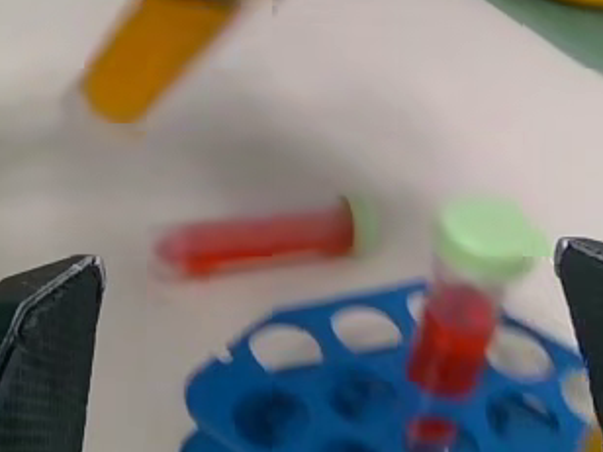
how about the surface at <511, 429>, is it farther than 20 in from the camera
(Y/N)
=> N
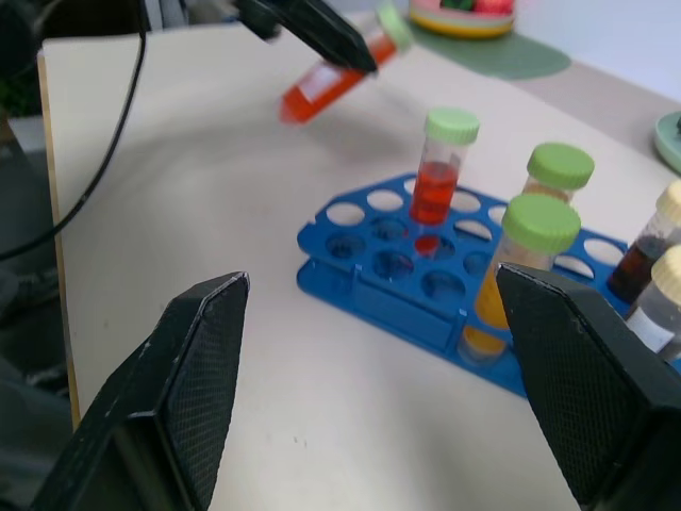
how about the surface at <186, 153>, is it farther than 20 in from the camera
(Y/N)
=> N
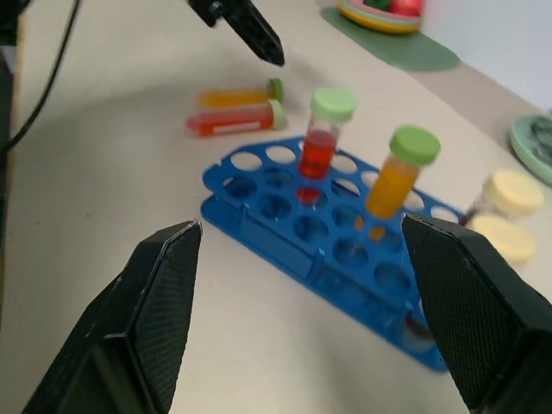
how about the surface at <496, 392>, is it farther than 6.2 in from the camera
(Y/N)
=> N
